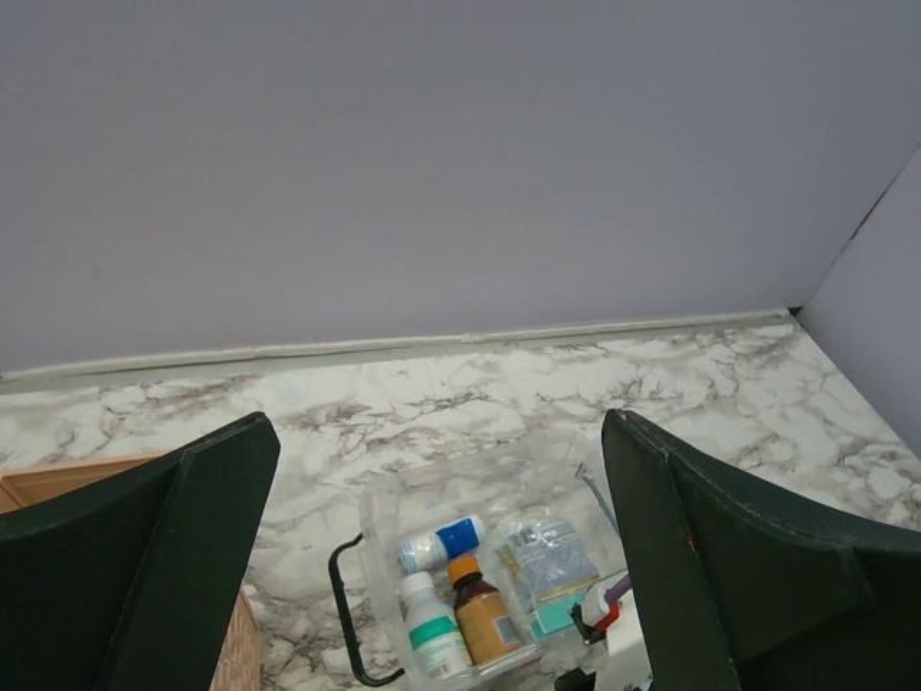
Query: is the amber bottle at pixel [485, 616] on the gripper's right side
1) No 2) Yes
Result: 2)
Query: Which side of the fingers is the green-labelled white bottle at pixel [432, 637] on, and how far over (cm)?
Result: Left 1.9 centimeters
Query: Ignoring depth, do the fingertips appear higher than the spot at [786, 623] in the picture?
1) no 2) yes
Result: 2)
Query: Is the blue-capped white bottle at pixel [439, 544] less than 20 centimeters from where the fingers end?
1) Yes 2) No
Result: 2)
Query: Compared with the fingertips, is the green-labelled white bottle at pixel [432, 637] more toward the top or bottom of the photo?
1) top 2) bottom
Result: 2)
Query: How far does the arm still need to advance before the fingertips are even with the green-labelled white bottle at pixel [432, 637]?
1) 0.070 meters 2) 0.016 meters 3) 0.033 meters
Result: 3)
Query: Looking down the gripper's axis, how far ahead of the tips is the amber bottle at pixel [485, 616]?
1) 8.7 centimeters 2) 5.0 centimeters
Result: 2)
